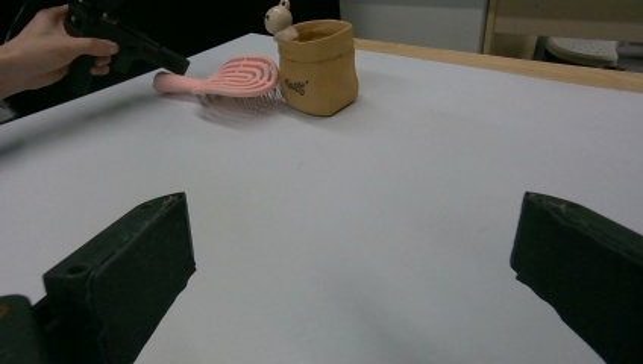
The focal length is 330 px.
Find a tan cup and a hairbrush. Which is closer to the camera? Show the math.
Tan cup: at (317, 75), depth ≈ 31.2 cm
Hairbrush: at (241, 87), depth ≈ 35.9 cm
Depths: 31.2 < 35.9
Answer: tan cup
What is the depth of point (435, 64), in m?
0.41
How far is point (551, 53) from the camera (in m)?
1.70
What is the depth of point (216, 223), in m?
0.24
